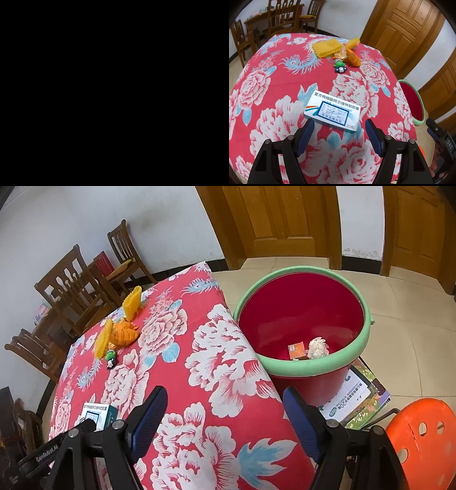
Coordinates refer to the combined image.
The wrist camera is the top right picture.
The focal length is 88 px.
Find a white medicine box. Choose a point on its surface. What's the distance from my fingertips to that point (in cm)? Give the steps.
Where the fingertips would meet: at (340, 119), depth ≈ 13.1 cm
White medicine box: at (332, 112), depth ≈ 13.9 cm
Ahead = object depth − fingertip depth = 13.9 − 13.1 = 0.8 cm
Right of the fingertips ≈ -1.3 cm
Down from the fingertips ≈ -1.0 cm
Total distance = √(ahead² + right² + down²) = √(0.8² + (-1.3)² + (-1.0)²) = 1.8 cm
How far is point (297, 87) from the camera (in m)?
0.167
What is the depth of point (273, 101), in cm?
13.6
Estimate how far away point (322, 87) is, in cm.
18.2
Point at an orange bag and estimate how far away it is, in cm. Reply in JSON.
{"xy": [352, 56], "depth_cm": 21.8}
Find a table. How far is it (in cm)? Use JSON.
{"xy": [271, 88], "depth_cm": 14.7}
